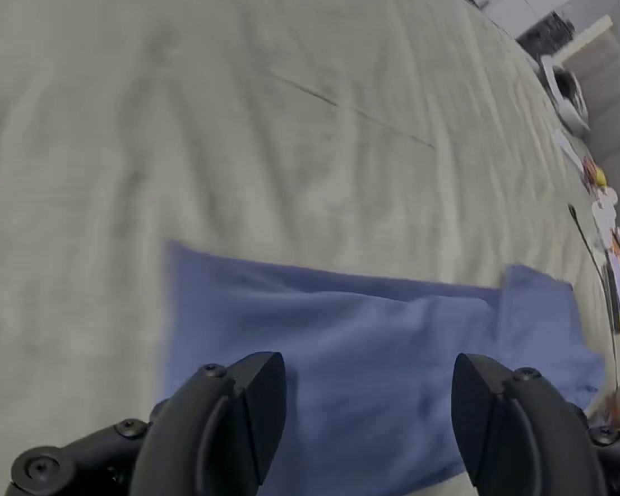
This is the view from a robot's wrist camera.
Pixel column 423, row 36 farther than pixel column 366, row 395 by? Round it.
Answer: 0.21 m
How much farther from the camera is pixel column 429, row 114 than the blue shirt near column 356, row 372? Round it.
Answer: 0.13 m
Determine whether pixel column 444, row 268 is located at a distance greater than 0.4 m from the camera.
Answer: no
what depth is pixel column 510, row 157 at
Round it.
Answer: 0.39 m
